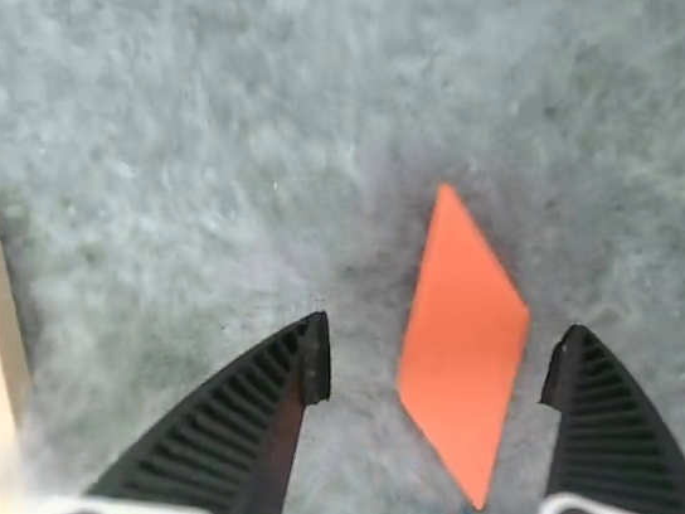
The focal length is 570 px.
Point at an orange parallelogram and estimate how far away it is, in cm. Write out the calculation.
Position in the image: (467, 328)
Opposite edges: (405, 333), (520, 360)
Span in the image = sqrt((520 - 405)**2 + (360 - 333)**2) = 118 px
True span ~ 2.7 cm
Distance from the camera = focal length * true span / span in the image = 570 * 2.7 / 118 = 13.0 cm
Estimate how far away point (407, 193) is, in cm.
13.3
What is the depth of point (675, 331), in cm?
13.8
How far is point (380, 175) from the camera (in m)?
0.132
